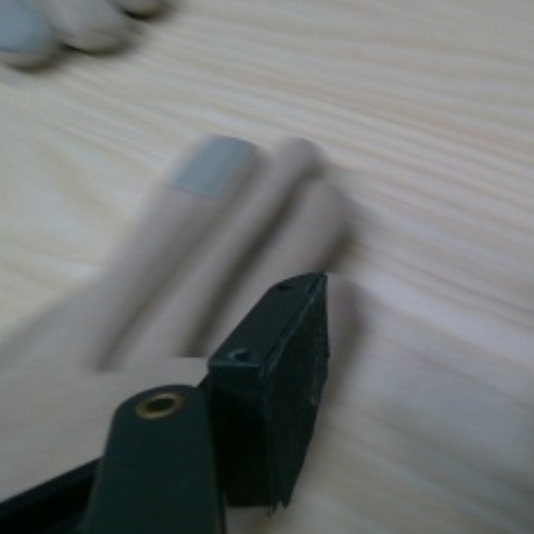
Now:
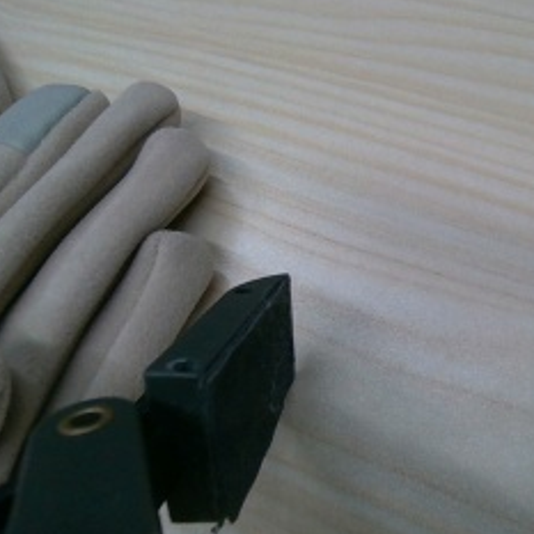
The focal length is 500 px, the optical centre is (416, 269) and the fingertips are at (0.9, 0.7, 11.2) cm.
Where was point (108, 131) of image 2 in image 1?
[271, 183]
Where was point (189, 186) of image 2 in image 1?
[335, 233]
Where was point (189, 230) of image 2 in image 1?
[338, 271]
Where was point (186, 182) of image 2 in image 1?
[336, 230]
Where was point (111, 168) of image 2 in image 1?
[275, 216]
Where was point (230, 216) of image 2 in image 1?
[368, 259]
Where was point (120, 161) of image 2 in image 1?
[280, 210]
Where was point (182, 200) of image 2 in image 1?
[331, 245]
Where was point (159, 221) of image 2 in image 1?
[315, 264]
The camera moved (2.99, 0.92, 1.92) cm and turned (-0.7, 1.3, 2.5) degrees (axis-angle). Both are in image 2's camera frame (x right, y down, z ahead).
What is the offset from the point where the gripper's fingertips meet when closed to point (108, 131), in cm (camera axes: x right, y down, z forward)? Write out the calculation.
Match in image 1: (271, 183)
Lens distortion: small
Without the rotation = (271, 183) rotated by (0.7, -1.3, -2.5) degrees = (255, 183)
Disparity in x = 255 - 108 = 147 px
Pixels from centre = 255 - 416 = -161 px
Depth = (focal length · move right - pixels from centre · move ahead) / disparity = (500 · 2.99 - (-161) · 1.92) / 147 = (1495 - (-309.12)) / 147 = 1804.12 / 147 = 12.3 cm
Right of the camera = (x - centre x) · depth / focal length = (108 - 416) · 12.3 / 500 = -7.6 cm
Down from the camera = (y - centre y) · depth / focal length = (131 - 269) · 12.3 / 500 = -3.4 cm
From the fingertips = (right, down, depth) - fingertips = (-7.6, -3.4, 12.3) - (0.9, 0.7, 11.2) = (-8.5, -4.1, 1.1) cm
Would closing now pinch that exact spot? no
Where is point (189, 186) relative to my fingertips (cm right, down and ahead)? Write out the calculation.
Match in image 1: (335, 233)
Lens distortion: small
Without the rotation = (335, 233) rotated by (0.7, -1.3, -2.5) degrees = (322, 231)
Disparity in x = 322 - 189 = 133 px
Pixels from centre = 322 - 416 = -94 px
Depth = (focal length · move right - pixels from centre · move ahead) / disparity = (500 · 2.99 - (-94) · 1.92) / 133 = (1495 - (-180.48)) / 133 = 1675.48 / 133 = 12.6 cm
Right of the camera = (x - centre x) · depth / focal length = (189 - 416) · 12.6 / 500 = -5.7 cm
Down from the camera = (y - centre y) · depth / focal length = (186 - 269) · 12.6 / 500 = -2.1 cm
From the fingertips = (right, down, depth) - fingertips = (-5.7, -2.1, 12.6) - (0.9, 0.7, 11.2) = (-6.6, -2.8, 1.4) cm
Would closing now pinch that exact spot? no
